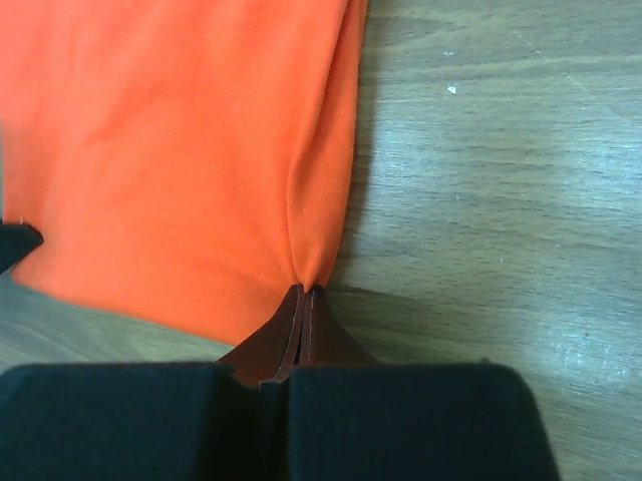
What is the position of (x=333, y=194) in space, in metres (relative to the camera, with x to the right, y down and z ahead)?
(0.003, -0.017, 0.139)

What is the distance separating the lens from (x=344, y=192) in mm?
140

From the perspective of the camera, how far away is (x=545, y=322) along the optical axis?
0.399ft

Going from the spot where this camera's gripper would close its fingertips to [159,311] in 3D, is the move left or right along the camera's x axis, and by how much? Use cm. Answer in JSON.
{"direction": "left", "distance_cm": 7.0}

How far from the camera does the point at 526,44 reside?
11.5 cm

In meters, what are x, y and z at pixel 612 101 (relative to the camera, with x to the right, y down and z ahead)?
(0.080, -0.039, 0.108)

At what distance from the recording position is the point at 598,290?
115mm

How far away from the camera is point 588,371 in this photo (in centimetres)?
11.8

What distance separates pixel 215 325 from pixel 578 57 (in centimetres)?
16.0

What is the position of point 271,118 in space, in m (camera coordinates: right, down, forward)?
(-0.019, -0.046, 0.146)

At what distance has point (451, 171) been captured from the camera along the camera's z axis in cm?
12.8

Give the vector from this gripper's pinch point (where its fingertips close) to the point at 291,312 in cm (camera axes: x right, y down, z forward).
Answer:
(-0.3, 0.0, -3.5)

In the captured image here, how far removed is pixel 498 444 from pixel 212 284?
0.493 ft

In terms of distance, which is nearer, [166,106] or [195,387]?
[195,387]

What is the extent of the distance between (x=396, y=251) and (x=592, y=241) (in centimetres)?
5.9

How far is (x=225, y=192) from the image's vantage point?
0.524 ft

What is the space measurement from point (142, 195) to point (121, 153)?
23 mm

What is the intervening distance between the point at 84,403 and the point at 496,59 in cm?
13.2

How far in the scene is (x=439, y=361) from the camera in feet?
0.449

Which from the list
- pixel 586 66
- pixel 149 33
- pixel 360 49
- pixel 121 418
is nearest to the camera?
pixel 121 418

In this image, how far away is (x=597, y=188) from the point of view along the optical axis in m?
0.112

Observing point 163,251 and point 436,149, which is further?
point 163,251

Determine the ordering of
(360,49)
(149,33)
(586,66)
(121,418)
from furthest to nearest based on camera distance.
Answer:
(149,33)
(360,49)
(586,66)
(121,418)

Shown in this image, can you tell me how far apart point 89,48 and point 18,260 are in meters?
0.123

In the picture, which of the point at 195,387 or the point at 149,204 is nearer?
the point at 195,387

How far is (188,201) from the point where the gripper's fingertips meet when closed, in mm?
67

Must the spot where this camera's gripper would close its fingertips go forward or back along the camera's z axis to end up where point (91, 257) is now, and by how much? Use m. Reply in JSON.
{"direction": "forward", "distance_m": 0.048}
